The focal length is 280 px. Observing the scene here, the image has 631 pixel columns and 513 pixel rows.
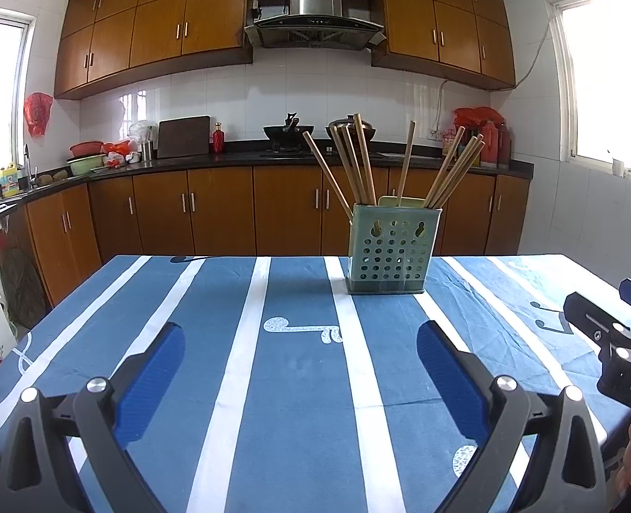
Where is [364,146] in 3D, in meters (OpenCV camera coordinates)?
(0.063, -0.136, 0.330)

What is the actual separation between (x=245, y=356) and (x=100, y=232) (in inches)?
72.64

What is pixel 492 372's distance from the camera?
267 mm

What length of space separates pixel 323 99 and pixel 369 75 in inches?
16.47

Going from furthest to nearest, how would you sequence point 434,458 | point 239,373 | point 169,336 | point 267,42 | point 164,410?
point 267,42
point 239,373
point 164,410
point 434,458
point 169,336

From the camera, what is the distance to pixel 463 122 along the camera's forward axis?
1.836 metres

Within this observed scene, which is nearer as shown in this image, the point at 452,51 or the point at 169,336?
the point at 169,336

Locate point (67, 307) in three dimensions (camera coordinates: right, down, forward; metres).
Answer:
(-0.413, 0.091, 0.329)

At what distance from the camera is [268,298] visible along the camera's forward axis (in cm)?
42.2

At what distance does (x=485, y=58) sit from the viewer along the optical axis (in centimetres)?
141.5

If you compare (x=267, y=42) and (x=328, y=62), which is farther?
(x=328, y=62)

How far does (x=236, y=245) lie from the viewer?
1.624m

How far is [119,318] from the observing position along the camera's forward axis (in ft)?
1.096

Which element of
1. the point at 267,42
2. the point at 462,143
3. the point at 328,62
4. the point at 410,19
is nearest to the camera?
the point at 410,19

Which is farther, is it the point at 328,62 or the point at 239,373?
the point at 328,62

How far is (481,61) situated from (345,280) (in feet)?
6.914

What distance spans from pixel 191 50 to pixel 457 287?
1.889 metres

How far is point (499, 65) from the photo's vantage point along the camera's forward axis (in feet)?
4.692

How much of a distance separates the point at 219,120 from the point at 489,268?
1.994 metres

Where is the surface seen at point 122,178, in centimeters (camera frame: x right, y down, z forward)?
(-118.0, -47.3, 138.6)

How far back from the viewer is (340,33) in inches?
55.44

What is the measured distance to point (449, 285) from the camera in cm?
47.0

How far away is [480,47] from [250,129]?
74.15 inches
